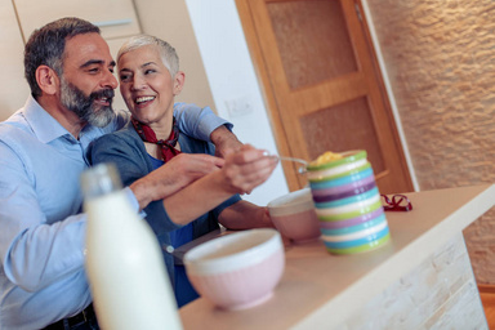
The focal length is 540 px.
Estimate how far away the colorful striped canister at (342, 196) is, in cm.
88.1
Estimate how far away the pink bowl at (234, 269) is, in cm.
75.5
